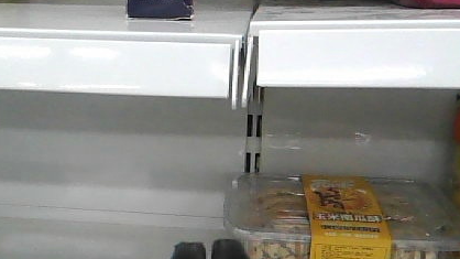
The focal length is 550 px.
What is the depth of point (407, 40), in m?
0.263
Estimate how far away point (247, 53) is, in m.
0.280
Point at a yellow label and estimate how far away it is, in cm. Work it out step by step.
Pixel: (343, 241)
Edge pixels: (310, 241), (392, 239)
Span in pixels = √((392 - 310)² + (241 - 239)²) = 82 px
Real span ≈ 7.4 cm
Depth = focal length × real span / span in pixels = 550 × 7.4 / 82 = 49.6 cm
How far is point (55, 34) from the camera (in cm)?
29.9
